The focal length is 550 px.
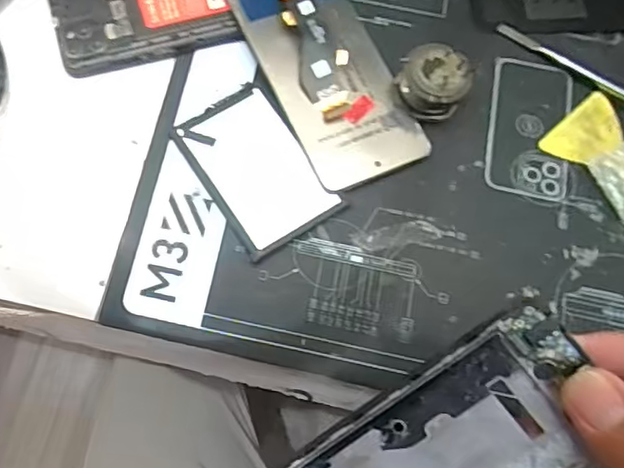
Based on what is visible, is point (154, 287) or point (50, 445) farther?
point (50, 445)

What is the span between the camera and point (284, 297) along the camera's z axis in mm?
294

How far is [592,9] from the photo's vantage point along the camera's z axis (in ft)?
1.281

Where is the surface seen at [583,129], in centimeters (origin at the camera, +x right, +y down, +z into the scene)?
(15.6, -5.9, 35.7)

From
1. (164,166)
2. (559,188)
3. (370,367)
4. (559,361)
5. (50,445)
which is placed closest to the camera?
(559,361)

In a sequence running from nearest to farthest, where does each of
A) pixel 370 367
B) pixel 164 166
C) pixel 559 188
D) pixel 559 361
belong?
pixel 559 361 → pixel 370 367 → pixel 164 166 → pixel 559 188

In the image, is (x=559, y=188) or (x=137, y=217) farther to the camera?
(x=559, y=188)

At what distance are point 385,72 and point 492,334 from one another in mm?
193

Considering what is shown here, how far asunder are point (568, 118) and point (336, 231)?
0.159 m

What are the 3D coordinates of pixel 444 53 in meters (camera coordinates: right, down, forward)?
(0.072, -0.100, 0.336)

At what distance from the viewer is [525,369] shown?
212 mm

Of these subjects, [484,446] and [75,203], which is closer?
[484,446]

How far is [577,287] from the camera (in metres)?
0.320

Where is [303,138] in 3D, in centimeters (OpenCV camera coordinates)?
(-0.7, -5.3, 32.2)

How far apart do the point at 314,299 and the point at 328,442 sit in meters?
0.093

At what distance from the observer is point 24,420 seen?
0.963m

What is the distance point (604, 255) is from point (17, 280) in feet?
1.059

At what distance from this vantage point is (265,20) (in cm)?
34.0

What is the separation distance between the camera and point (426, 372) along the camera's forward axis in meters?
0.213

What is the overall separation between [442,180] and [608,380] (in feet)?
0.514

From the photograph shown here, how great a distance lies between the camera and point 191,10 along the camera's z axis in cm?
34.2

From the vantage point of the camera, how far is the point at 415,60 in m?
0.333
